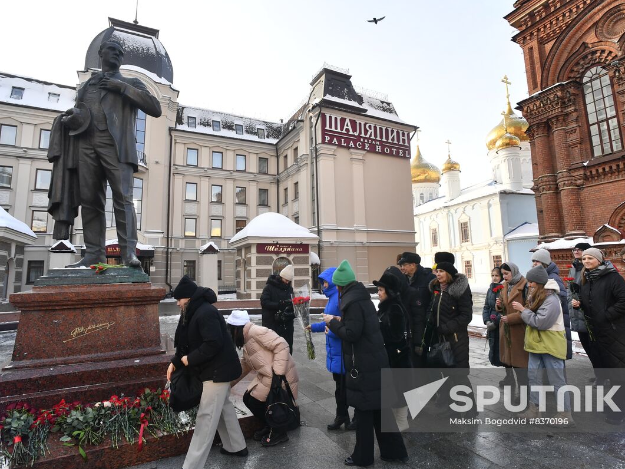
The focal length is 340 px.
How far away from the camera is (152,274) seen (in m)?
25.1

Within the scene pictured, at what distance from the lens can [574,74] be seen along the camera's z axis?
13137 mm

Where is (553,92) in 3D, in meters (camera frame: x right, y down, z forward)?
(10.19, -6.00, 13.48)

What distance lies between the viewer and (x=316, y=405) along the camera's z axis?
15.2 feet

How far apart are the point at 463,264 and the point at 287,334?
109 feet

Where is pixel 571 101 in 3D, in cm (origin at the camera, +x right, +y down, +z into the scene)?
(1077, -554, 1316)

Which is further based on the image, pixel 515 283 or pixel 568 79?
pixel 568 79

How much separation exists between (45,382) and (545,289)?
552 centimetres

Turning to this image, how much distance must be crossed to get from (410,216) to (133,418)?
24772 mm

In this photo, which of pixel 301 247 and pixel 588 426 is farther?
pixel 301 247

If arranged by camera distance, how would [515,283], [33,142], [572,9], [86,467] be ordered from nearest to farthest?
[86,467]
[515,283]
[572,9]
[33,142]

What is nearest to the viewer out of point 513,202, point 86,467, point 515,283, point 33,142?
point 86,467

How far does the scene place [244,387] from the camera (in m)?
4.82

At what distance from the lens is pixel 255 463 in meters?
3.23

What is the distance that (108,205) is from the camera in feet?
76.7

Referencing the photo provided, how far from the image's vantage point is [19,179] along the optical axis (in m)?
24.4

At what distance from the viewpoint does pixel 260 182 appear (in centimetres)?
3030

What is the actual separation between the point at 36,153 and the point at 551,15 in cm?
3046

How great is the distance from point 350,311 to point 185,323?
1.51 m

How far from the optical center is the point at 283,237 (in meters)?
17.1

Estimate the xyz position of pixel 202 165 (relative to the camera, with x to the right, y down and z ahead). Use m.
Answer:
(-8.44, -5.41, 28.50)

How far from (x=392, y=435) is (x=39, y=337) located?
397 cm

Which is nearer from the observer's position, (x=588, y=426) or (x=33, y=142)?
(x=588, y=426)
